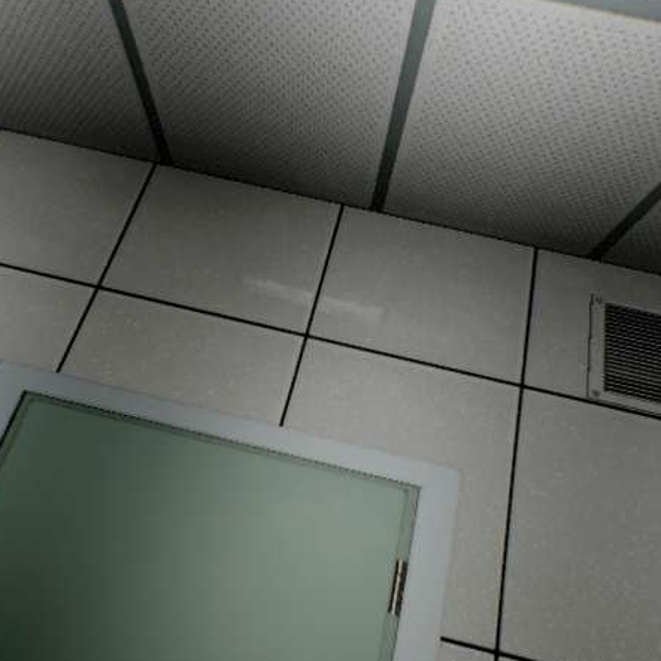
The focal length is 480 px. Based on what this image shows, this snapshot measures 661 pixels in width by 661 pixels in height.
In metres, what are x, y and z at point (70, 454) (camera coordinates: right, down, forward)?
(-0.98, 0.47, 1.72)

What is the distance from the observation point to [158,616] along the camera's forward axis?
4.93ft

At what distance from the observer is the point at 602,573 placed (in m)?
1.68

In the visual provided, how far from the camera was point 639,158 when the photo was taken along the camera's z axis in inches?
70.3

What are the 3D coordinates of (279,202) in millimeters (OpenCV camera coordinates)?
(-242, -585, 2315)

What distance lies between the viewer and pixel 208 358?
1943 millimetres

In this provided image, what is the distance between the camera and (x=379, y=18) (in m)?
1.57

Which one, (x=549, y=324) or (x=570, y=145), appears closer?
(x=570, y=145)

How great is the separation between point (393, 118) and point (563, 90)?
558mm

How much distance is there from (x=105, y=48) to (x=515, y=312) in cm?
192

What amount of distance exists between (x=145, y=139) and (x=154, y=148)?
51 millimetres

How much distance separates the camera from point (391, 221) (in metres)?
2.31

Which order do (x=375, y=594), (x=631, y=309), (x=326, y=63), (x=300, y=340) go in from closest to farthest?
(x=375, y=594) < (x=326, y=63) < (x=300, y=340) < (x=631, y=309)

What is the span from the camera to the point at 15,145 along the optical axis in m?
2.35

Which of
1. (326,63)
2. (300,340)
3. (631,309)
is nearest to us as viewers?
(326,63)

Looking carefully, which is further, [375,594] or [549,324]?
[549,324]

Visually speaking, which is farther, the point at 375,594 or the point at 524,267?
the point at 524,267

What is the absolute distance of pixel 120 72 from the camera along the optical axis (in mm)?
1938

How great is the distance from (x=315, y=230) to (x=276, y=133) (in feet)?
1.42

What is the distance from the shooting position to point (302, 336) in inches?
79.4

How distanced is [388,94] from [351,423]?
119 centimetres

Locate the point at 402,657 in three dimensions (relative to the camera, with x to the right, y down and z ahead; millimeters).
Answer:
(241, 1100, 1495)

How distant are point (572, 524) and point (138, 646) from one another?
1610mm
